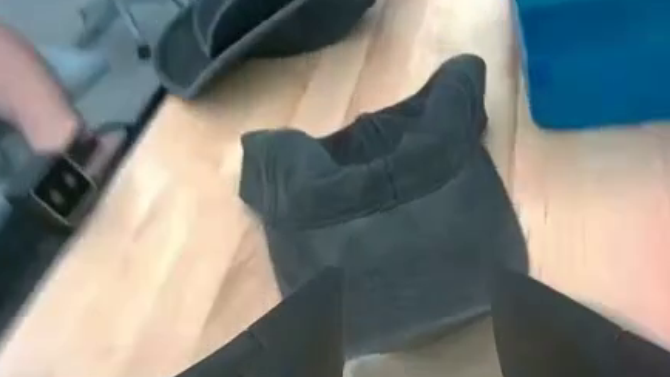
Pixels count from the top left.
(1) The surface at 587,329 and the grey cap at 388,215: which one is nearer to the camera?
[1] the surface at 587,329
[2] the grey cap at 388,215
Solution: [1] the surface at 587,329
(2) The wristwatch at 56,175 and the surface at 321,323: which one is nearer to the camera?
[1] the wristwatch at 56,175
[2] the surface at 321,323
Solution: [2] the surface at 321,323
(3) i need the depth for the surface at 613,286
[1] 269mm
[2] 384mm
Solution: [1] 269mm
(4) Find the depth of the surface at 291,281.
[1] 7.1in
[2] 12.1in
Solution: [2] 12.1in
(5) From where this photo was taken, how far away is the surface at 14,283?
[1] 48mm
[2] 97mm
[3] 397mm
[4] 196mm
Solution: [3] 397mm
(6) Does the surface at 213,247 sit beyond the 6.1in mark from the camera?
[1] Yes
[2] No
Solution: [1] Yes
